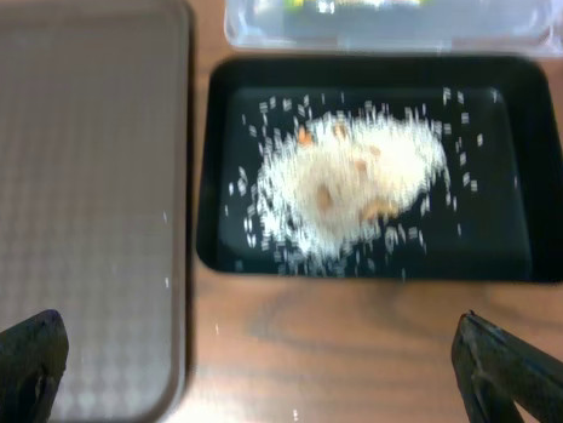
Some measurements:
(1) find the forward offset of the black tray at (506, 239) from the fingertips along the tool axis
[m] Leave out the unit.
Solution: 0.203
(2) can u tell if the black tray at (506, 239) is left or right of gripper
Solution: right
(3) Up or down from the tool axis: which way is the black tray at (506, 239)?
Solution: down
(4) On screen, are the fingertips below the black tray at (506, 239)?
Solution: yes
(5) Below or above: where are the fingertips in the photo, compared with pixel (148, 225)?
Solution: below
